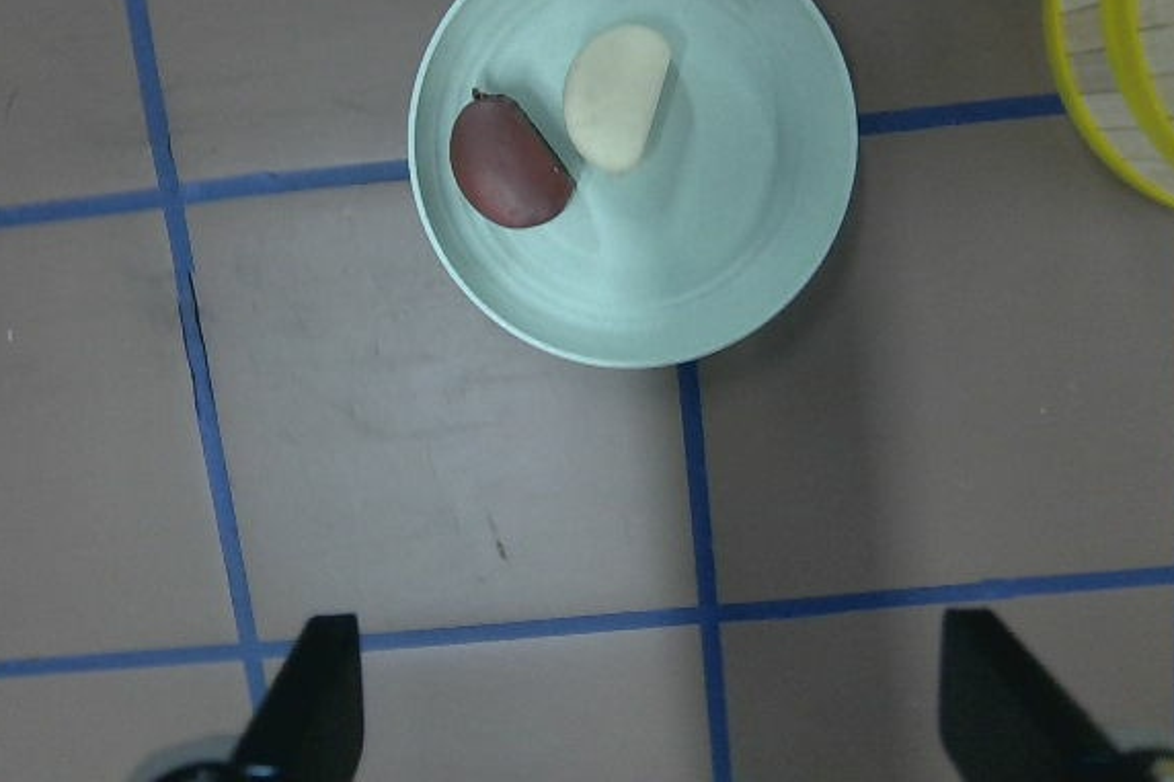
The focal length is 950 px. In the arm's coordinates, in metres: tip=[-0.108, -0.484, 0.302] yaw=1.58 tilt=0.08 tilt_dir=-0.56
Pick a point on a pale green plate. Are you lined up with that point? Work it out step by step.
Pale green plate: at (672, 257)
Going straight down, the gripper lands at: (622, 307)
Error right in the image ≈ 0.023 m
Error up in the image ≈ 0.024 m
Image right, in the arm's axes = (cos(yaw), sin(yaw)) = (cos(1.58), sin(1.58)) = (-0.009, 1.000)
Image up, in the arm's axes = (-sin(yaw), cos(yaw)) = (-1.000, -0.009)
Move = error right · image right + error up · image up = 0.023 · (-0.009, 1.000) + 0.024 · (-1.000, -0.009) = (-0.024, 0.023) m
Target = tip + move = (-0.108, -0.484) + (-0.024, 0.023) = (-0.132, -0.461) m
Distance to move = √((-0.024)² + 0.023²) = 0.033 m
Lined up (within 0.02 m)? 0.033 ≥ 0.02, so no
